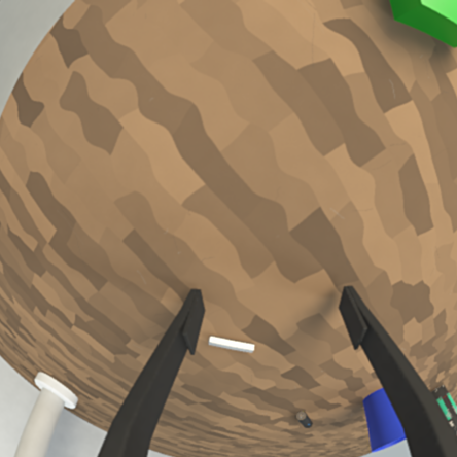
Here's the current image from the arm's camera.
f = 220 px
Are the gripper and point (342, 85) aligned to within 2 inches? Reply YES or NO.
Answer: NO
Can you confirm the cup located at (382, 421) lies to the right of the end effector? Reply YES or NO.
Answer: YES
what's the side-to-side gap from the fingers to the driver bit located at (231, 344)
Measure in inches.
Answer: 1.1 inches left
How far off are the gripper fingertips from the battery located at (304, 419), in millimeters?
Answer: 210 millimeters
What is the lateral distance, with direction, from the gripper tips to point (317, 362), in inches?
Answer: 1.7 inches right
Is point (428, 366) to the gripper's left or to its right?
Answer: right
